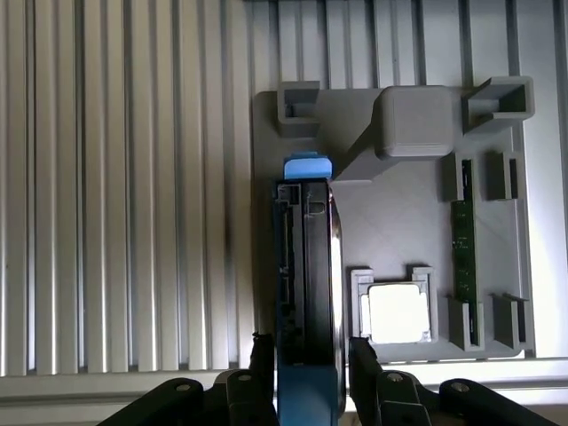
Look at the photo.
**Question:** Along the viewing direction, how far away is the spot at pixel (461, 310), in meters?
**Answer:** Estimated at 0.249 meters.

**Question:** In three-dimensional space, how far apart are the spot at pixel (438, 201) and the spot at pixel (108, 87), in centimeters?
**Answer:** About 27.8 centimeters apart.

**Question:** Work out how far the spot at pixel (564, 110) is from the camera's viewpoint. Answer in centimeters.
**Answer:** It's about 28.2 centimeters away.

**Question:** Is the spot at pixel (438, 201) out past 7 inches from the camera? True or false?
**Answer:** true

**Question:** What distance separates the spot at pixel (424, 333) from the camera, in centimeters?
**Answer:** Estimated at 25.7 centimeters.

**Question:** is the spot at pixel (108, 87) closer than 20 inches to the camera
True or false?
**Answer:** true

